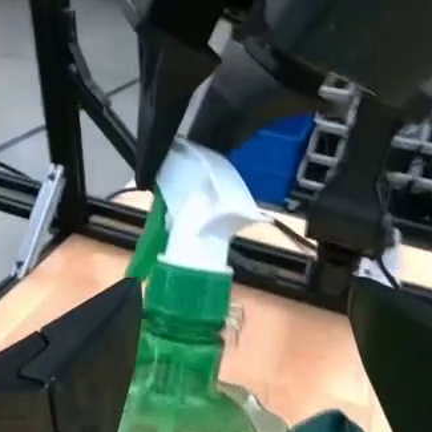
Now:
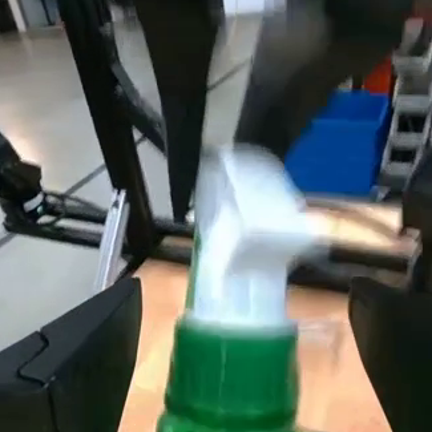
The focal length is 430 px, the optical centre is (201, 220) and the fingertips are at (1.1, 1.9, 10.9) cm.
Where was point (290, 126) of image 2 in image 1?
[235, 137]
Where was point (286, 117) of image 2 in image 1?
[233, 130]
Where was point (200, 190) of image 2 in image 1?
[167, 174]
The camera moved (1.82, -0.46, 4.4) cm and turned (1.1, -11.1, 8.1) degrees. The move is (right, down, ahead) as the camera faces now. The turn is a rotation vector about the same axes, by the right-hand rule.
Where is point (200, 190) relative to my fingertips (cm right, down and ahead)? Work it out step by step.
Same point in image 1: (167, 174)
Lens distortion: small
Without the rotation = (167, 174) rotated by (-1.1, 11.1, -8.1) degrees = (245, 182)
Shift in x = 245 - 200 = 45 px
Pixels from centre = 245 - 201 = 44 px
Depth = (focal length * move right - pixels from centre * move ahead) / shift = (430 * 1.82 - 44 * 4.4) / 45 = (782.6 - 193.6) / 45 = 589 / 45 = 13.1 cm
Right of the camera = (x - centre x) * depth / focal length = (200 - 201) * 13.1 / 430 = 0.0 cm
Down from the camera = (y - centre y) * depth / focal length = (190 - 220) * 13.1 / 430 = -0.9 cm
Offset = (right, down, depth) - fingertips = (0.0, -0.9, 13.1) - (1.1, 1.9, 10.9) = (-1.1, -2.8, 2.2) cm
Would closing now pinch that exact spot? no
